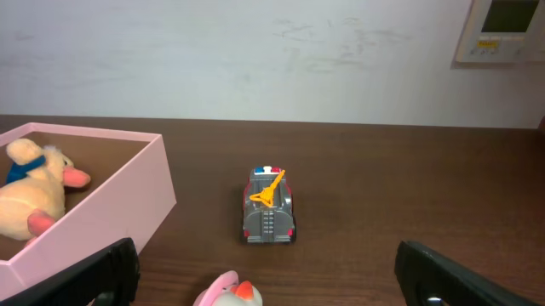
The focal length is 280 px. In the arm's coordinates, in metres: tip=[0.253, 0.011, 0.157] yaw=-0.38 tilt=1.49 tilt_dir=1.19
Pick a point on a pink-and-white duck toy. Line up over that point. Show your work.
Pink-and-white duck toy: at (226, 293)
Going straight down, the gripper lands: below the picture
Gap right in the picture ≈ -0.035 m
Gap up in the picture ≈ 0.071 m
Picture right, in the arm's axes = (cos(yaw), sin(yaw)) = (cos(-0.38), sin(-0.38)) = (0.929, -0.371)
Picture up, in the arm's axes = (-sin(yaw), cos(yaw)) = (0.371, 0.929)
Move = gap right * picture right + gap up * picture up = -0.035 * (0.929, -0.371) + 0.071 * (0.371, 0.929) = (-0.006, 0.079) m
New position = tip + move = (0.253, 0.011) + (-0.006, 0.079) = (0.247, 0.090) m
Length of the move = sqrt((-0.006)^2 + 0.079^2) = 0.079 m
Lined up before the move (within 0.02 m)? 0.079 >= 0.02, so no
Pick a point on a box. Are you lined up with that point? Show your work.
Box: at (120, 208)
Going straight down, the gripper lands: below the picture
Gap right in the picture ≈ -0.141 m
Gap up in the picture ≈ 0.132 m
Picture right, in the arm's axes = (cos(yaw), sin(yaw)) = (cos(-0.38), sin(-0.38)) = (0.929, -0.371)
Picture up, in the arm's axes = (-sin(yaw), cos(yaw)) = (0.371, 0.929)
Move = gap right * picture right + gap up * picture up = -0.141 * (0.929, -0.371) + 0.132 * (0.371, 0.929) = (-0.082, 0.175) m
New position = tip + move = (0.253, 0.011) + (-0.082, 0.175) = (0.171, 0.186) m
Length of the move = sqrt((-0.082)^2 + 0.175^2) = 0.193 m
Lined up (within 0.02 m)? 0.193 >= 0.02, so no
